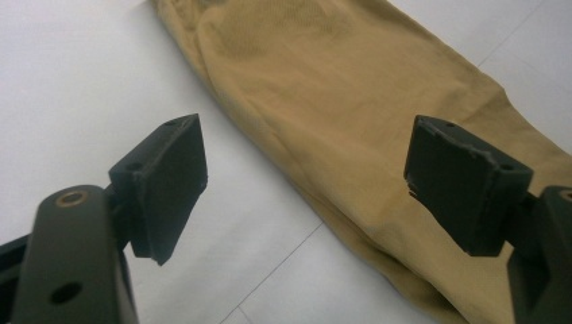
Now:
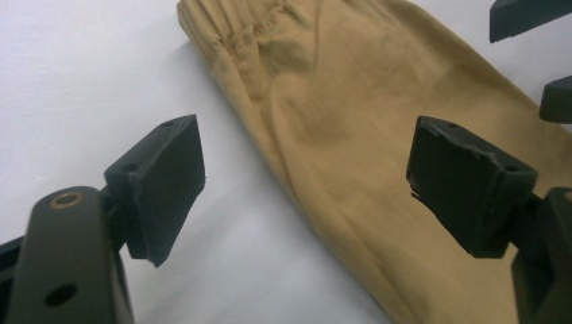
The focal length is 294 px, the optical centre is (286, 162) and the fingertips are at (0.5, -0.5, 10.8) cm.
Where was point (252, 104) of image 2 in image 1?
[186, 32]
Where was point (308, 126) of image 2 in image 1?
[225, 41]
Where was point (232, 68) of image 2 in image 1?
[170, 4]
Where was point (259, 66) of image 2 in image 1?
[191, 4]
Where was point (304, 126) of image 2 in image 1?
[222, 41]
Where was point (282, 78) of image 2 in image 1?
[208, 11]
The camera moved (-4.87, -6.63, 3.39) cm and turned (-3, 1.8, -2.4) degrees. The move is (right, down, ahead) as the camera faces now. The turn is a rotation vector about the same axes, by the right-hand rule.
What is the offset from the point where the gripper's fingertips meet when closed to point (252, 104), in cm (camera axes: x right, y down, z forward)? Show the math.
In image 1: (186, 32)
Lens distortion: small
Corrected for the turn = (186, 32) rotated by (3, -1.8, 2.4) degrees = (179, 7)
Shift in y = 7 - 104 = -97 px
Pixels from centre = 7 - 162 = -155 px
Depth = (focal length * move down - pixels from centre * move ahead) / shift = (294 * (-6.63) - (-155) * 3.39) / (-97) = (-1949.22 - (-525.45)) / (-97) = -1423.77 / (-97) = 14.7 cm
Right of the camera = (x - centre x) * depth / focal length = (252 - 286) * 14.7 / 294 = -1.7 cm
Down from the camera = (y - centre y) * depth / focal length = (104 - 162) * 14.7 / 294 = -2.9 cm
From the fingertips = (right, down, depth) - fingertips = (-1.7, -2.9, 14.7) - (0.5, -0.5, 10.8) = (-2.2, -2.4, 3.9) cm
Between the fingers? no
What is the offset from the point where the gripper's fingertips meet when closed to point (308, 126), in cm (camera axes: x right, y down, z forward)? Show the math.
In image 1: (225, 41)
Lens distortion: small
Corrected for the turn = (225, 41) rotated by (3, -1.8, 2.4) degrees = (219, 19)
Shift in y = 19 - 126 = -107 px
Pixels from centre = 19 - 162 = -143 px
Depth = (focal length * move down - pixels from centre * move ahead) / shift = (294 * (-6.63) - (-143) * 3.39) / (-107) = (-1949.22 - (-484.77)) / (-107) = -1464.45 / (-107) = 13.7 cm
Right of the camera = (x - centre x) * depth / focal length = (308 - 286) * 13.7 / 294 = 1.0 cm
Down from the camera = (y - centre y) * depth / focal length = (126 - 162) * 13.7 / 294 = -1.7 cm
From the fingertips = (right, down, depth) - fingertips = (1.0, -1.7, 13.7) - (0.5, -0.5, 10.8) = (0.5, -1.2, 2.9) cm
Between the fingers? no
